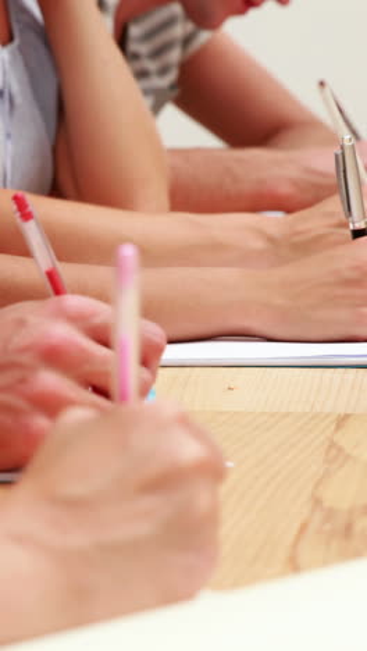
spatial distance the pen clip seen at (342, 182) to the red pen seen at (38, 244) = 1.0 ft
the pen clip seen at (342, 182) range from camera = 4.2 ft
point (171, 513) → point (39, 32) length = 3.5 ft
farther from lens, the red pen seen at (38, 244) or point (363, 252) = point (363, 252)
